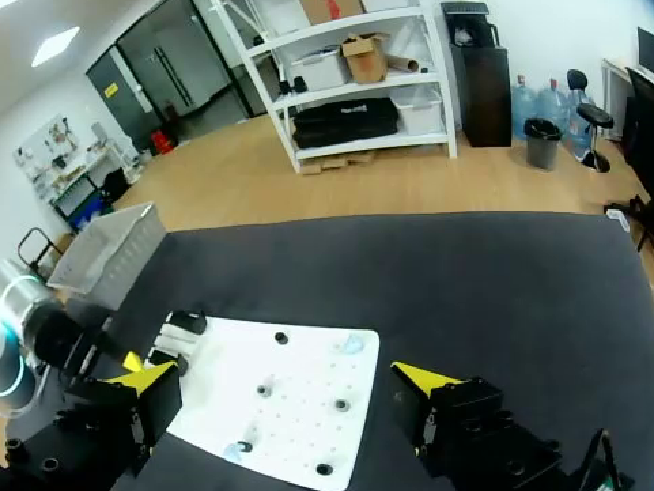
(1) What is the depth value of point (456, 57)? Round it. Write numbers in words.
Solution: One hundred fifty-three centimetres.
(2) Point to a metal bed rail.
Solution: No metal bed rail in view.
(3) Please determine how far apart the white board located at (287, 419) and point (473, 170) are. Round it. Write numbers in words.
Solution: One hundred seventy-eight centimetres.
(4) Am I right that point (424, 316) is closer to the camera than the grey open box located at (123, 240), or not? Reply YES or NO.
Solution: YES.
